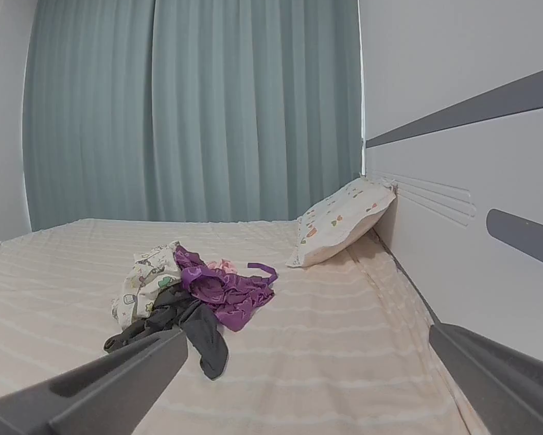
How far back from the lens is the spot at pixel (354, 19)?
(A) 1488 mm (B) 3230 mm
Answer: (A) 1488 mm
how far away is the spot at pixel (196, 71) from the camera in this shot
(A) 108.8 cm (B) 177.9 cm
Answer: (B) 177.9 cm
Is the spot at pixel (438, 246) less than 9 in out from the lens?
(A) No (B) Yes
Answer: (A) No
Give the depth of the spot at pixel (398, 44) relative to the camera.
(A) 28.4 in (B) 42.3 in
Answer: (A) 28.4 in
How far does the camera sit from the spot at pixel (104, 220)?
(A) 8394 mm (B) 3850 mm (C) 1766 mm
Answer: (C) 1766 mm
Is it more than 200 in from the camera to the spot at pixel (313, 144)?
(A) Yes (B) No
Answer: (B) No
